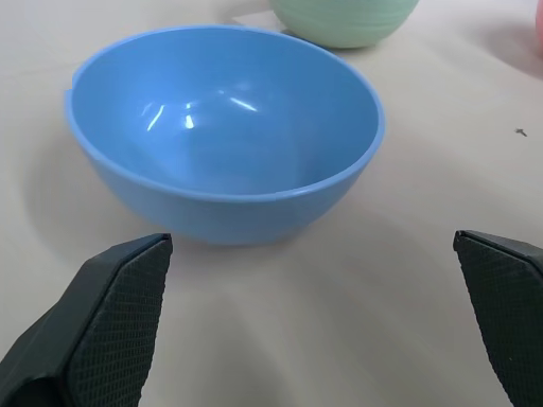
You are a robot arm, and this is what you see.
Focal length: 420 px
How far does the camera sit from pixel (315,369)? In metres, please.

0.149

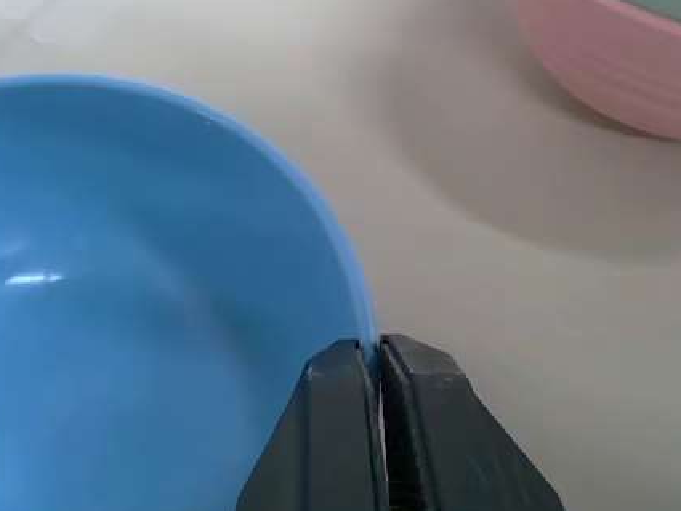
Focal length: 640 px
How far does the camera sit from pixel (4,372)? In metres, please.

0.143

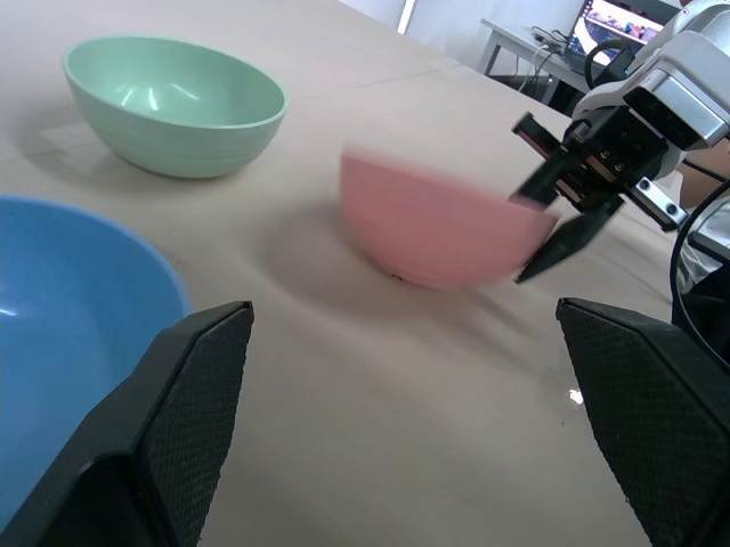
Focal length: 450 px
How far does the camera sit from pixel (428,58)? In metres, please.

0.730

